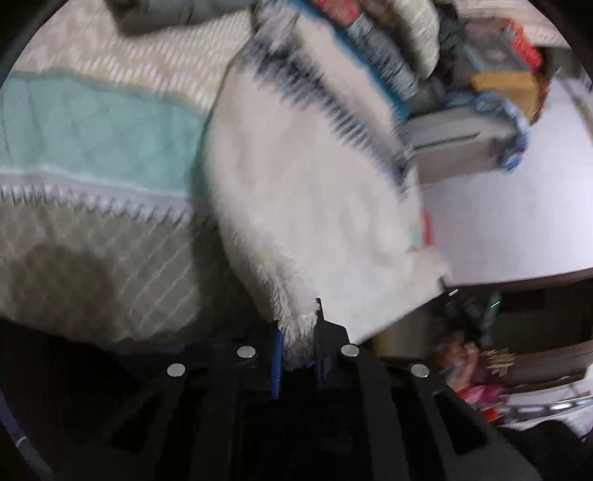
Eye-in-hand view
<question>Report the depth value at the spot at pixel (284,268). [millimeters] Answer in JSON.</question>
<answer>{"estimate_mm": 113}</answer>
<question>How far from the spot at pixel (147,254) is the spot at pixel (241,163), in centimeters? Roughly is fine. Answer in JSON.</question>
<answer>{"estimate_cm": 8}</answer>
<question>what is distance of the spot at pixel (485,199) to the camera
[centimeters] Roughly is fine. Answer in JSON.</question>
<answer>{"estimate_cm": 116}</answer>
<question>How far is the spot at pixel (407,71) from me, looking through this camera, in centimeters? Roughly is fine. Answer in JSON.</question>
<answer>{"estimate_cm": 61}</answer>
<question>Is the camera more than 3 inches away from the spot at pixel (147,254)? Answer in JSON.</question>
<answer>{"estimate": true}</answer>
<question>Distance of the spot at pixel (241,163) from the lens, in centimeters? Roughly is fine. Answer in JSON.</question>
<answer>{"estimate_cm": 14}</answer>
